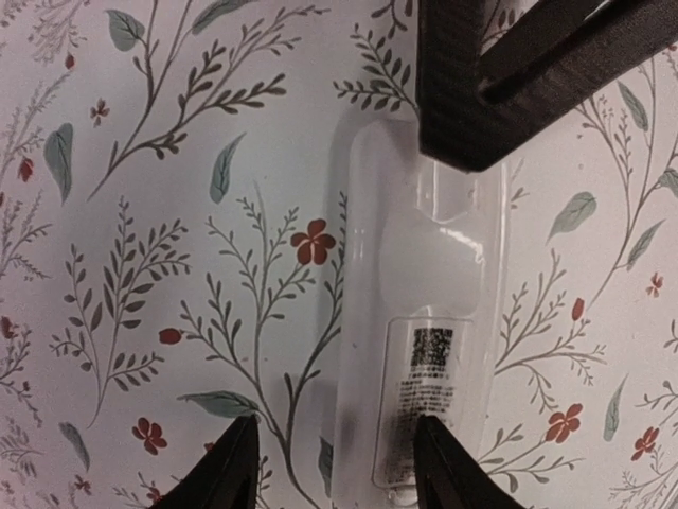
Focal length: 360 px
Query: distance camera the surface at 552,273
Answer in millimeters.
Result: Somewhere near 112 millimeters.
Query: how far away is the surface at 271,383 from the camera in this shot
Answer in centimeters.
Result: I'd estimate 11.8 centimeters.
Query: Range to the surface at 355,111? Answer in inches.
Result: The surface at 355,111 sits about 4.5 inches away.
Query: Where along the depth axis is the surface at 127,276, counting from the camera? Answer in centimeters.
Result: I'd estimate 11.9 centimeters.
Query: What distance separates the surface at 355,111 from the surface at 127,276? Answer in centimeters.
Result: 10.0 centimeters
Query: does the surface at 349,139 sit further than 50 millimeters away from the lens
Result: Yep.
